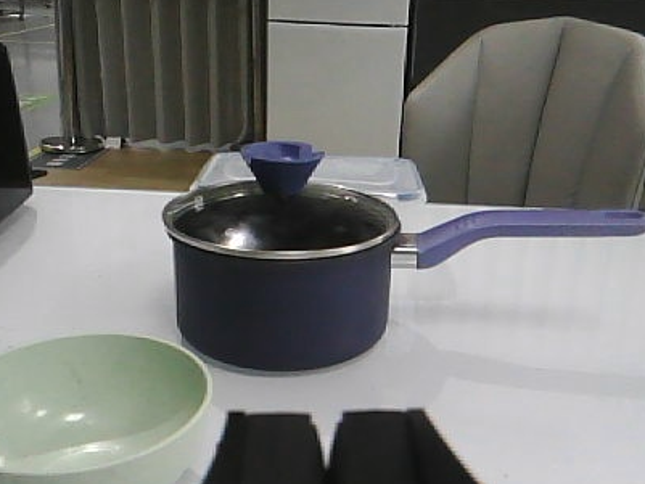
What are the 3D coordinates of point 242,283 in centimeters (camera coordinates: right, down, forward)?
(-5.3, 2.8, 52.4)

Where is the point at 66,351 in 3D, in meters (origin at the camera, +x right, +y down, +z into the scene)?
(-0.151, 0.065, 0.466)

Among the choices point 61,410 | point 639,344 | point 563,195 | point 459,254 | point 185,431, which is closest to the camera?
point 185,431

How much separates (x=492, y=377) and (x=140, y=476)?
0.920 ft

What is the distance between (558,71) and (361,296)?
122.0 centimetres

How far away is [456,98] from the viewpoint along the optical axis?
65.10 inches

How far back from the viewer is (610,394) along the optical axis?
54.5cm

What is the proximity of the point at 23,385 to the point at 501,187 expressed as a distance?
1.376 m

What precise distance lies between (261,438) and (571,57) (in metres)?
1.636

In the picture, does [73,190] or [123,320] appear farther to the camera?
[73,190]

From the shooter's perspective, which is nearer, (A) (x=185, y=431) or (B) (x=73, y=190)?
(A) (x=185, y=431)

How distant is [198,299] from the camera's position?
1.809 feet

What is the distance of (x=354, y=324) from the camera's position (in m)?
0.560

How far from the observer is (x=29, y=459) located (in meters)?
0.447

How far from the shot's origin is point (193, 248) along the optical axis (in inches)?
20.87

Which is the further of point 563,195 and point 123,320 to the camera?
point 563,195

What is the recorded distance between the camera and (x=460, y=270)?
74.9cm

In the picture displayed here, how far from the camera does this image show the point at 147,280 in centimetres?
69.6

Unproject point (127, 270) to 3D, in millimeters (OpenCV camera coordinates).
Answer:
(-177, 26, 717)

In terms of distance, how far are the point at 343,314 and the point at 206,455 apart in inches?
5.62

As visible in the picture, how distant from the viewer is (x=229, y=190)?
608mm

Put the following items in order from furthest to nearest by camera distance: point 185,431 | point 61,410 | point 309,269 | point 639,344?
point 639,344 > point 309,269 > point 61,410 > point 185,431

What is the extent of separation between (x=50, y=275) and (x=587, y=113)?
47.04 inches
